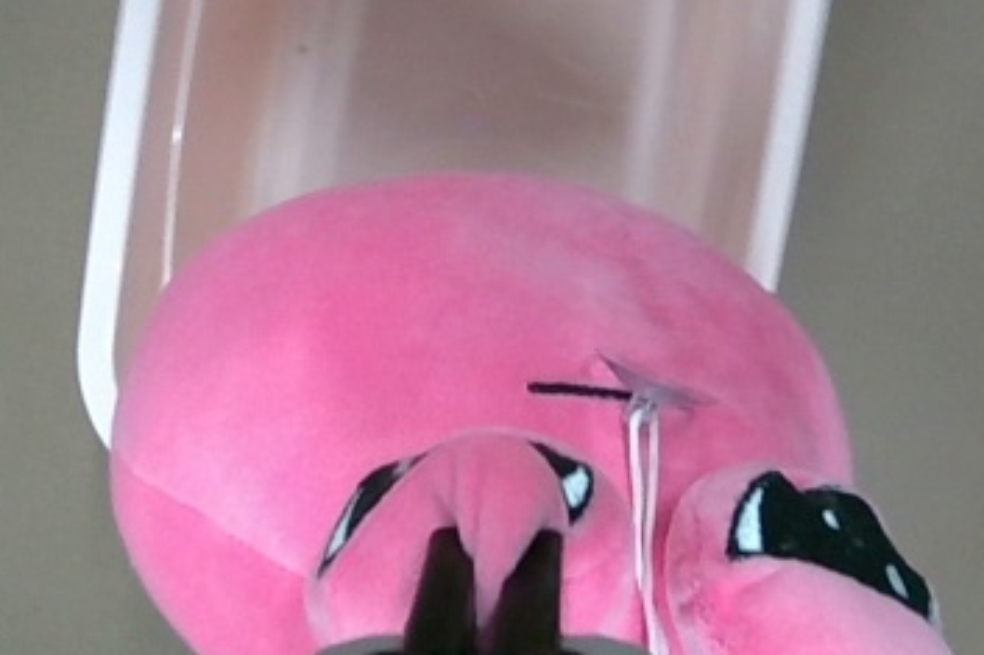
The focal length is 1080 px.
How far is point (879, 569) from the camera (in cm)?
17.3
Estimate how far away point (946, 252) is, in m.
0.535
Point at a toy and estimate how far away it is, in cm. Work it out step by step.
Pixel: (508, 358)
Edge pixels: (114, 419), (851, 477)
Span in pixels = √((851 − 114)² + (477 − 419)²) = 739 px
Actual span ≈ 14.8 cm
Depth = focal length × actual span / span in pixels = 1080 × 14.8 / 739 = 21.6 cm
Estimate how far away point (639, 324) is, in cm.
21.4
